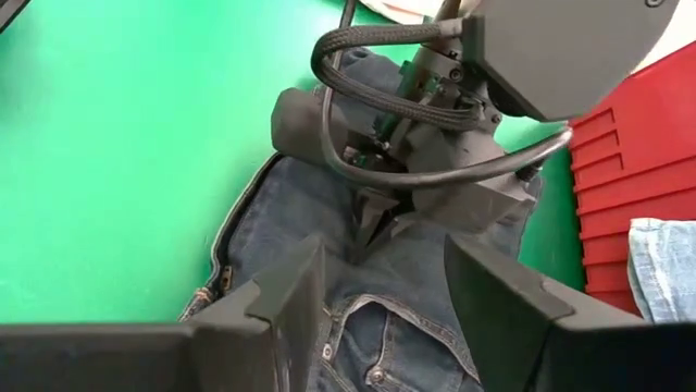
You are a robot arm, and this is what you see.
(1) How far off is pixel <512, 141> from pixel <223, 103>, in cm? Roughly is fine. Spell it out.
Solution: Thirty-five centimetres
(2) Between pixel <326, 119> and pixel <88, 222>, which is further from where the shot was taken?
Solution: Pixel <88, 222>
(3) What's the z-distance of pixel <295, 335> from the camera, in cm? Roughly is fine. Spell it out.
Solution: Seven centimetres
